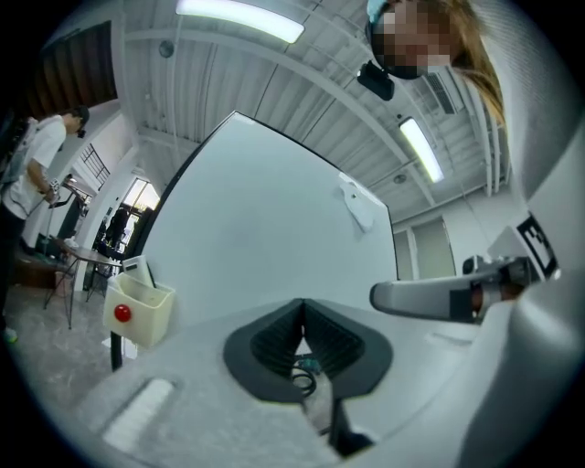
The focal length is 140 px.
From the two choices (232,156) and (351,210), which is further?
(351,210)

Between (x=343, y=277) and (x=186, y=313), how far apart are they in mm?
477

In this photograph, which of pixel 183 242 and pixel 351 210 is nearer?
pixel 183 242

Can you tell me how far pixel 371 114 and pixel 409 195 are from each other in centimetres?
175.9

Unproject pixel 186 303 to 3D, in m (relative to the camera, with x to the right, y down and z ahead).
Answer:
(-0.233, 0.153, 0.227)

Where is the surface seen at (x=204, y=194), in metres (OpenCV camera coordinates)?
(-0.242, -0.100, 0.316)

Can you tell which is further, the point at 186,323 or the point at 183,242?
the point at 183,242

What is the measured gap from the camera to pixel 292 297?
35.8 cm

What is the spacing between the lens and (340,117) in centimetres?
123.2

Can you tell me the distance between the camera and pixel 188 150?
1.662m

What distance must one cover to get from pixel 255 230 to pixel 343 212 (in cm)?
39.5

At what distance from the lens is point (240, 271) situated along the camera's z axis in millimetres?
312

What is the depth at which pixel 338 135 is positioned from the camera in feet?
4.751

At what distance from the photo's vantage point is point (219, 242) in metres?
0.305

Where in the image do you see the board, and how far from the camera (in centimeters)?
[266, 239], 37.3 centimeters

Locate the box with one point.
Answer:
(138,306)

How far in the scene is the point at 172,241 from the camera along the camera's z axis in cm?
24.7

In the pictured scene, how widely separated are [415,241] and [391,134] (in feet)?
7.470

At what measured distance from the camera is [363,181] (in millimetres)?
2072
